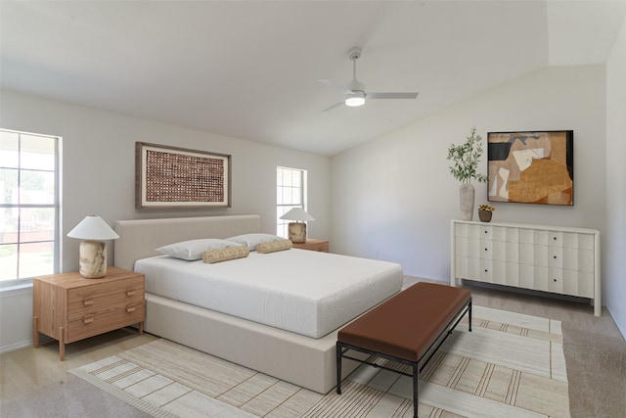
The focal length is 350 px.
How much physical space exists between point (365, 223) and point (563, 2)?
13.9 feet

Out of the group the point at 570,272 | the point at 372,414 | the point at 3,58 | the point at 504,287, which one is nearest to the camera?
the point at 372,414

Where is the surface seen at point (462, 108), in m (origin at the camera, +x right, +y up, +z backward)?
(2.34, 1.58, -5.48)

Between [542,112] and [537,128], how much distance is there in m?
0.23

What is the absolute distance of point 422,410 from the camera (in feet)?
7.07

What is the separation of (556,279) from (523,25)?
2989mm

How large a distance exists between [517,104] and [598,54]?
102 centimetres

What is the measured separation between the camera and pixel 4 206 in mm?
3018

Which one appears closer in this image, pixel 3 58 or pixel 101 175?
pixel 3 58

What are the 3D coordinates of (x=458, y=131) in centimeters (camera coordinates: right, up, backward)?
(229, 122, -551)

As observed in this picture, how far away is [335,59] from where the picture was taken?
3553 millimetres

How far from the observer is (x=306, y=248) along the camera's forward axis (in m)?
5.37

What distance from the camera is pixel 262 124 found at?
482 centimetres

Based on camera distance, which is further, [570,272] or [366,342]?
[570,272]

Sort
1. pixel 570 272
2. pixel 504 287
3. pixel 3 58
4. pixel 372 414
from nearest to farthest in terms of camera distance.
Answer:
pixel 372 414
pixel 3 58
pixel 570 272
pixel 504 287

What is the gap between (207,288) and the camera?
3.03 metres

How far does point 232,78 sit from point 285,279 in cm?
207

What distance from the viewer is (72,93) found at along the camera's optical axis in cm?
318

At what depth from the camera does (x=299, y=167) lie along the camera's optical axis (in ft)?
20.8

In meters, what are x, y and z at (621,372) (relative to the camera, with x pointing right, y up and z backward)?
(2.33, -1.23, -2.63)

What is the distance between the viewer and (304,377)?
7.80ft

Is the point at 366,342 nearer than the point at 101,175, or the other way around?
the point at 366,342

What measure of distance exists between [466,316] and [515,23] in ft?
10.3
